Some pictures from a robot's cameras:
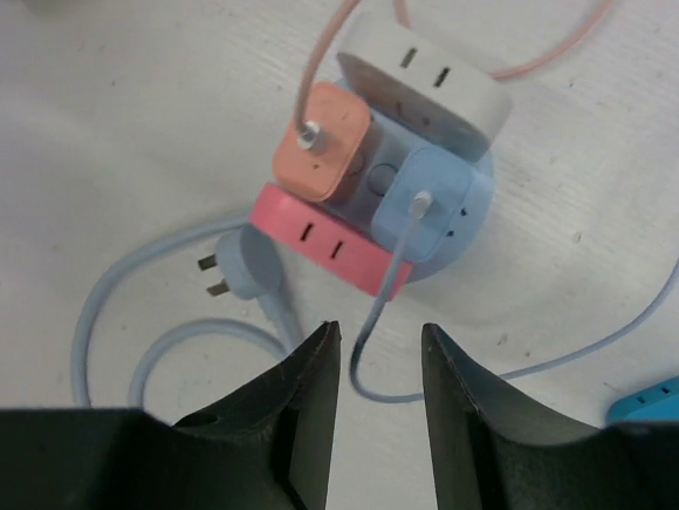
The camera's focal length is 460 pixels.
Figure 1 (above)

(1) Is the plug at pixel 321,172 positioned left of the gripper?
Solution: Yes.
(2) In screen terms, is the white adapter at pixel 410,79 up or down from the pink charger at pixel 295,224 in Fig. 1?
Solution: Up.
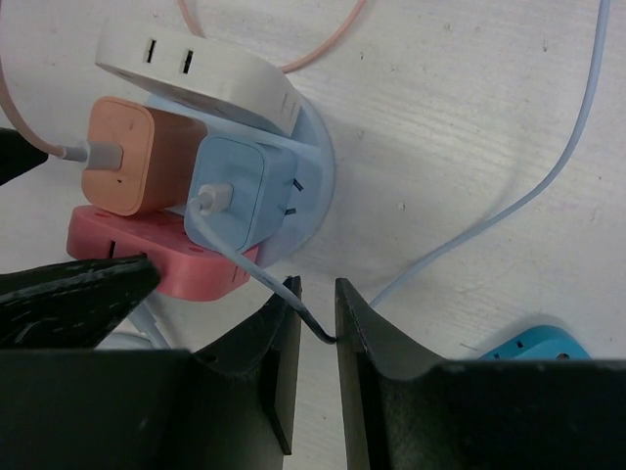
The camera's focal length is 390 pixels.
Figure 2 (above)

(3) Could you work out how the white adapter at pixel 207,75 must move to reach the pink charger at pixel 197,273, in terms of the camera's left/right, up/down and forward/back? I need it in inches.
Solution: Left 0.4 inches, then down 2.4 inches, then forward 0.7 inches.
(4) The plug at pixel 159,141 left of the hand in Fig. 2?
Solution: Yes.
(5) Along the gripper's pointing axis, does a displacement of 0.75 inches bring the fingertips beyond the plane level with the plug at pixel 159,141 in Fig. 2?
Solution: No.
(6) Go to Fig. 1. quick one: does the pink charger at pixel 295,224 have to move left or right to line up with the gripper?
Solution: Right.
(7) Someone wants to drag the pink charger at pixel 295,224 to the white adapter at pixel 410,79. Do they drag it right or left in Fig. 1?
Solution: Right.
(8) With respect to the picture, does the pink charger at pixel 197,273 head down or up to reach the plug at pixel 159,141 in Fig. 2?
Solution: Up.
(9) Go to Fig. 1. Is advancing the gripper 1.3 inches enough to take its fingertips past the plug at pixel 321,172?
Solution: No.
